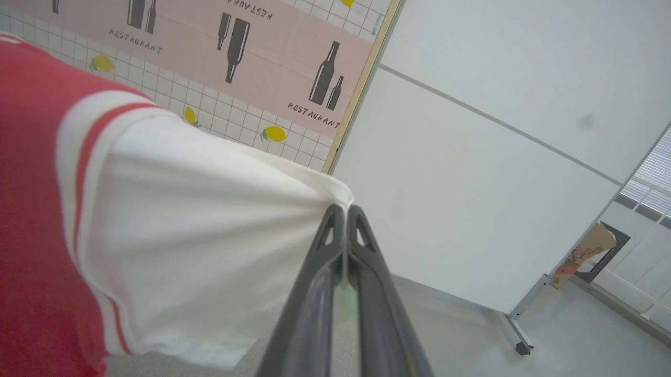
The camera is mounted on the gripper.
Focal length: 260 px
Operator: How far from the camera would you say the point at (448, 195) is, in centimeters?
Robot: 107.0 cm.
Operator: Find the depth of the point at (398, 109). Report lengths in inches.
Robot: 37.6 in.
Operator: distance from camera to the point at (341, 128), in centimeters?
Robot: 84.3 cm.
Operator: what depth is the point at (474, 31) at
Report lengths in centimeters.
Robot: 84.8 cm.
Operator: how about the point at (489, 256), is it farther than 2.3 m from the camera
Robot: No.
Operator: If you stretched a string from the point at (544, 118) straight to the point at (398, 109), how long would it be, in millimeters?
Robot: 546 mm.
